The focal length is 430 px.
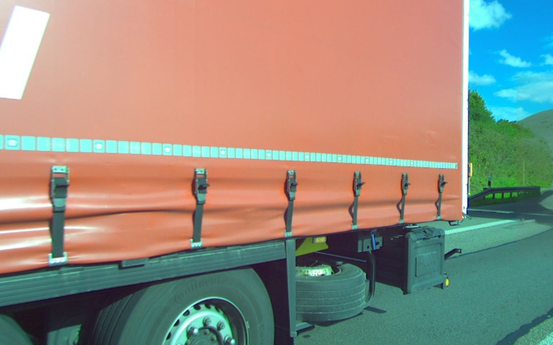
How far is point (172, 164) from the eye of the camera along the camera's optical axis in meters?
2.37

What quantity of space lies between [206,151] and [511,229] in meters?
11.1

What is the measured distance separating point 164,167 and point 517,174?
4216cm

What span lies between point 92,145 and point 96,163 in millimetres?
97

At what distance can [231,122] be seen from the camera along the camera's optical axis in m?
2.24

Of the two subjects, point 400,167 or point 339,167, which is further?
point 400,167

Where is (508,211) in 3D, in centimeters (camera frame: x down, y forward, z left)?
(139, 1691, -857)

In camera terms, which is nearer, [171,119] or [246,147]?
[171,119]

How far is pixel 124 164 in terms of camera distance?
2212mm

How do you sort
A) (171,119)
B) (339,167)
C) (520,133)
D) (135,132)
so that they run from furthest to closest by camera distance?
1. (520,133)
2. (339,167)
3. (171,119)
4. (135,132)

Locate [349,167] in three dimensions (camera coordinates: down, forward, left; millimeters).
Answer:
(-42, 3535, -572)

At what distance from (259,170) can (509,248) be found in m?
7.53

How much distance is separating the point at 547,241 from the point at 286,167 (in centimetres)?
870

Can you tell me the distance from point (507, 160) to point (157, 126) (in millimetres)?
42218

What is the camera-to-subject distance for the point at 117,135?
2.23 metres

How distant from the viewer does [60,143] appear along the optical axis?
6.45ft

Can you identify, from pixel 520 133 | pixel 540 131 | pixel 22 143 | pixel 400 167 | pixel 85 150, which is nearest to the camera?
pixel 85 150

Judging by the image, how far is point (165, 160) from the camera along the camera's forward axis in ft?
7.48

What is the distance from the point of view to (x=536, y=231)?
37.1 ft

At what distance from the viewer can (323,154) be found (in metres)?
3.31

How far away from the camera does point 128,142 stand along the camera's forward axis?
2.00 m

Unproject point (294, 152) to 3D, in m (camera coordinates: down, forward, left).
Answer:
(-0.13, 2.91, -0.11)

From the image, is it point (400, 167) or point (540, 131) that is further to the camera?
point (540, 131)
